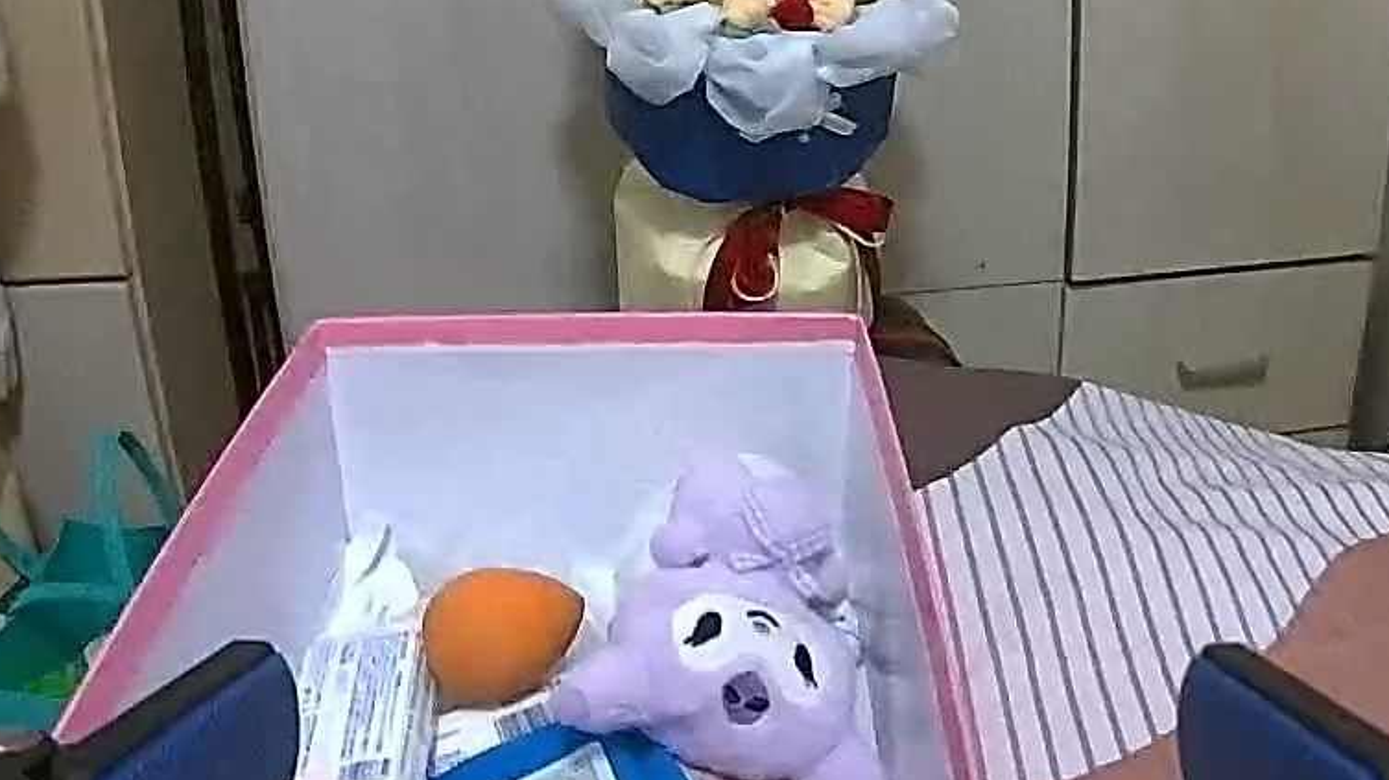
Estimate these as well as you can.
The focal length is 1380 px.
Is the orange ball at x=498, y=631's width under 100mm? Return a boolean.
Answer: True
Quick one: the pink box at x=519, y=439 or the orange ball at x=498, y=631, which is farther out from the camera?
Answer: The pink box.
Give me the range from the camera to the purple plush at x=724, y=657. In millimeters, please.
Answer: 389mm.
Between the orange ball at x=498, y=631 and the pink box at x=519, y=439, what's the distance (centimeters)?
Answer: 12.8cm.
